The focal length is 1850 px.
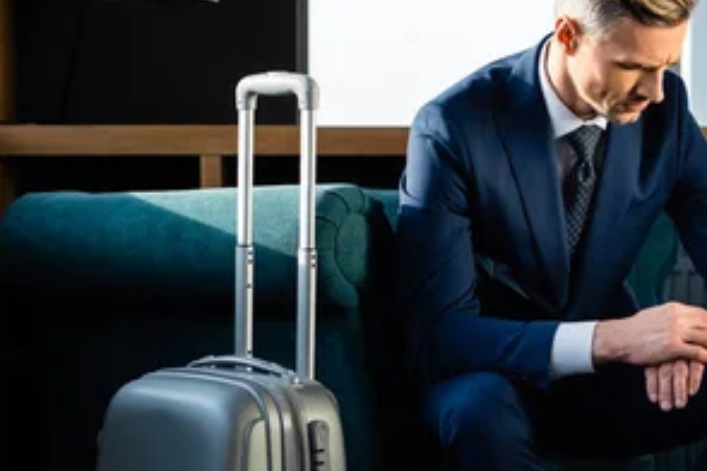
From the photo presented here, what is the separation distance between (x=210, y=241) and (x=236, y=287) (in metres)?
0.17

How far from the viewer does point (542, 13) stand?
540 cm

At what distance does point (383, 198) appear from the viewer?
2853 millimetres

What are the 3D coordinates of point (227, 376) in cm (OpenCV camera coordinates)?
(-15, 17, 218)

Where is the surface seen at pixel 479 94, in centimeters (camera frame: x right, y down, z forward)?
(18, -20, 261)

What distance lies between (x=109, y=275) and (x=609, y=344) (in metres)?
0.71

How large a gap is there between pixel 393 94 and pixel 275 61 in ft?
2.93

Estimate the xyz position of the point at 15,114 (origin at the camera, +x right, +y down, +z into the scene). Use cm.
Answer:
(-72, -26, 398)

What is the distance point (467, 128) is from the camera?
8.43 ft

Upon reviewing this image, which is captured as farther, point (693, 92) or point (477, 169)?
point (693, 92)

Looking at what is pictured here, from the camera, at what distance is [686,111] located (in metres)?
2.70

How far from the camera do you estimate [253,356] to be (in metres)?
2.44

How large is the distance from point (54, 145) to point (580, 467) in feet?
4.08

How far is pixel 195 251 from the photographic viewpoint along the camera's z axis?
2.55m

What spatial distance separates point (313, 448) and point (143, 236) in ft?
1.85

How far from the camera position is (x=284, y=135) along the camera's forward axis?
11.1 feet

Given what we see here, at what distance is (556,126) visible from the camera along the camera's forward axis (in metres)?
2.62

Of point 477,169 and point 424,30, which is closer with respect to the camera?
point 477,169

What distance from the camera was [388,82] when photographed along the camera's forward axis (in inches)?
194

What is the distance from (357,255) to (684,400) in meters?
0.48

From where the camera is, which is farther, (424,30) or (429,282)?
(424,30)
